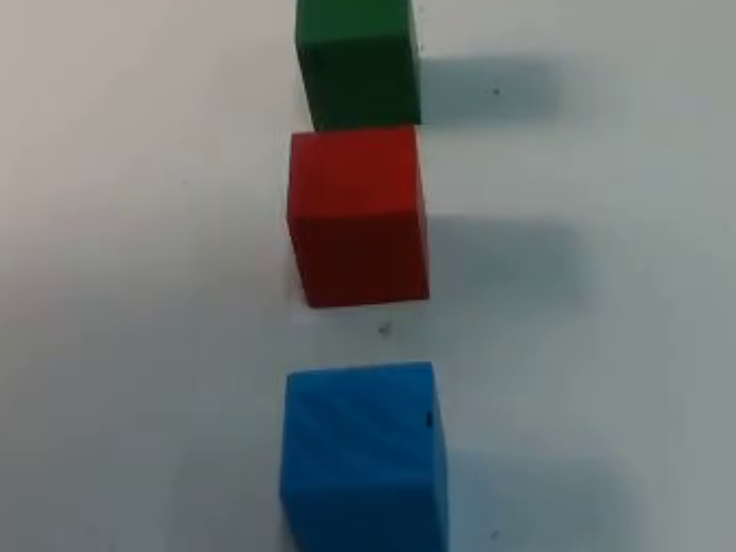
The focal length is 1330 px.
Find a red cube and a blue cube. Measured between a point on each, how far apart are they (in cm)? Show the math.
Red cube: pixel (358, 226), depth ≈ 49.5 cm
Blue cube: pixel (362, 487), depth ≈ 40.8 cm
Offset across the image ≈ 8.9 cm
Depth offset = 49.5 - 40.8 = 8.7 cm
Distance = √(offset across the image² + depth offset²) = √(8.9² + 8.7²) = 12.4 cm
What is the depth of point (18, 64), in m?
0.650
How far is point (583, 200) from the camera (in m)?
0.564
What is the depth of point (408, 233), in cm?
49.9
